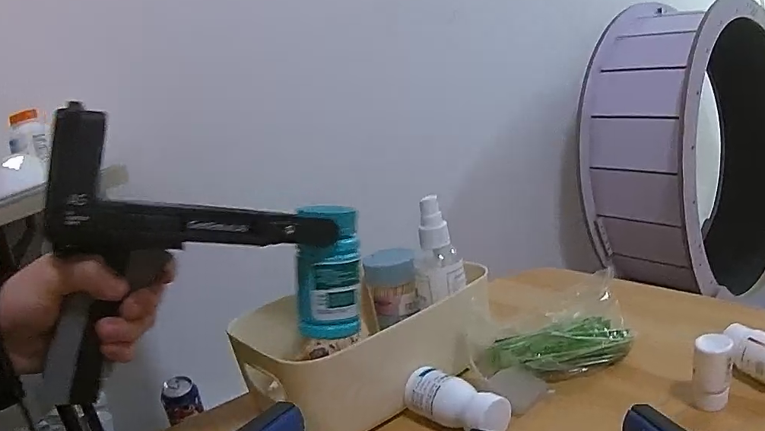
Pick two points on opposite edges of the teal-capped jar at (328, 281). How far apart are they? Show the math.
True span ~ 9.5 cm
Endpoints: (328, 205), (328, 340)
Span in the image = 340 - 205 = 135 px
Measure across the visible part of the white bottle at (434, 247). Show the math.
True span ~ 7.9 cm
Endpoints: (426, 195), (443, 298)
Span in the image = sqrt((443 - 426)**2 + (298 - 195)**2) = 104 px
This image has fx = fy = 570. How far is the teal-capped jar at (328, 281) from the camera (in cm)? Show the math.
Depth = focal length * true span / span in the image = 570 * 9.5 / 135 = 40.1 cm
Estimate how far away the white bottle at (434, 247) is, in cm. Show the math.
Depth = focal length * true span / span in the image = 570 * 7.9 / 104 = 43.3 cm
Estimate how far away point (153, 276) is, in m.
0.319
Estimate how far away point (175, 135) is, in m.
0.827
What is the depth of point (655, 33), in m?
1.171
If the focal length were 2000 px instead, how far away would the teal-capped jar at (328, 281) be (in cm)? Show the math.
Depth = focal length * true span / span in the image = 2000 * 9.5 / 135 = 140.7 cm
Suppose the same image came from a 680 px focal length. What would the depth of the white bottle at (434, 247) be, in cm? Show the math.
Depth = focal length * true span / span in the image = 680 * 7.9 / 104 = 51.7 cm
